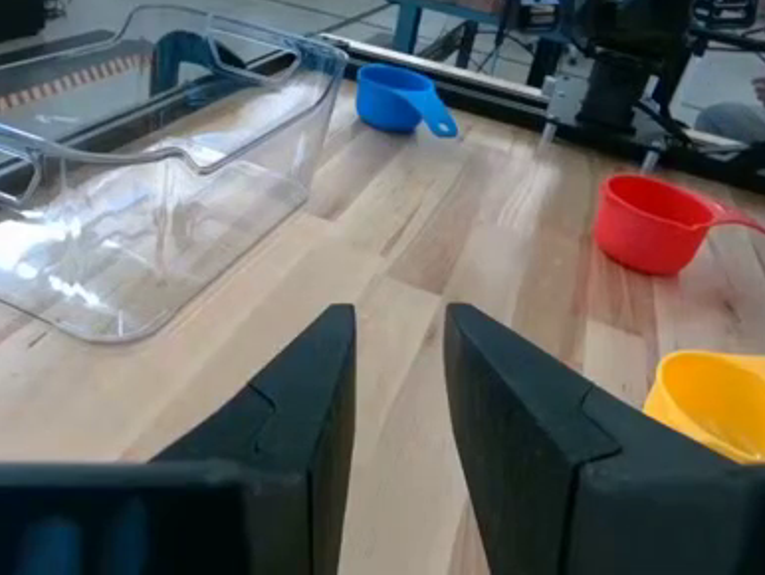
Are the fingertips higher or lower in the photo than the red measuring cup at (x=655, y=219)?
lower
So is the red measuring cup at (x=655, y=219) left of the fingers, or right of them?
right
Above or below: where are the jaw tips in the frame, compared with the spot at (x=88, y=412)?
above
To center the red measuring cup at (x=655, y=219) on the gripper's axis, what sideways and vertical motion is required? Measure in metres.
right 0.200; down 0.093
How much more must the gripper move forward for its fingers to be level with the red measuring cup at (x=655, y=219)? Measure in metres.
0.321
